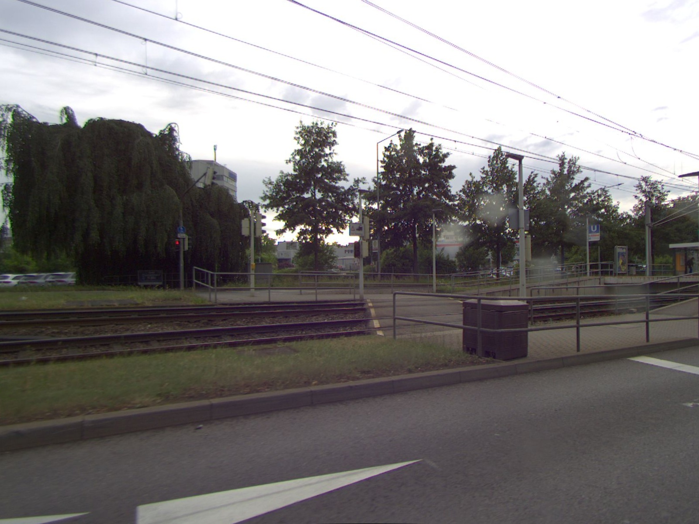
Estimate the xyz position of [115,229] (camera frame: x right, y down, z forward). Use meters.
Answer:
(-12.57, -1.67, 24.01)

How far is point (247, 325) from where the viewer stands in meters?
9.73

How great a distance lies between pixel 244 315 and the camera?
1131cm

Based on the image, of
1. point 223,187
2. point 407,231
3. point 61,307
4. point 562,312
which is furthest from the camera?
point 407,231

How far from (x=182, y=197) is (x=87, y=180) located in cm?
510

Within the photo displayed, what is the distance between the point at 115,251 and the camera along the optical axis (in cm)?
2972

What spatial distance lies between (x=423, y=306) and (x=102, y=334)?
343 inches

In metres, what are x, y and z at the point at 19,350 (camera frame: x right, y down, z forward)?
(-5.57, 1.44, 7.59)

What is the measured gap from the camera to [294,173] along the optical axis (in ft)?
96.9

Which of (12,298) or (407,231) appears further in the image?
(407,231)

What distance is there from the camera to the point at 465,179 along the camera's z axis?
143 ft

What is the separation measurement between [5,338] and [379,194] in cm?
2943

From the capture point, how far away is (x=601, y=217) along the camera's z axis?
45.3 meters

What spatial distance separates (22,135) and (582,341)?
2717 centimetres

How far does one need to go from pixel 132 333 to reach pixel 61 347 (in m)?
1.12

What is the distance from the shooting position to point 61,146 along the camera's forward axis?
24.1 m

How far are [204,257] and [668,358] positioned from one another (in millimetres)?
30612

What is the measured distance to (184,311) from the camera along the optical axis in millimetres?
11897

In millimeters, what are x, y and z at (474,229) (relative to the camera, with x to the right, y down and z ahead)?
(12997, -3184, 43887)

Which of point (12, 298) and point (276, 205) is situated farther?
point (276, 205)

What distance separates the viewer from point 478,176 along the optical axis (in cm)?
4283

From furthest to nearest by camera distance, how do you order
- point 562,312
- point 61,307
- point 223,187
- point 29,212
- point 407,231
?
point 407,231 > point 223,187 > point 29,212 > point 562,312 > point 61,307
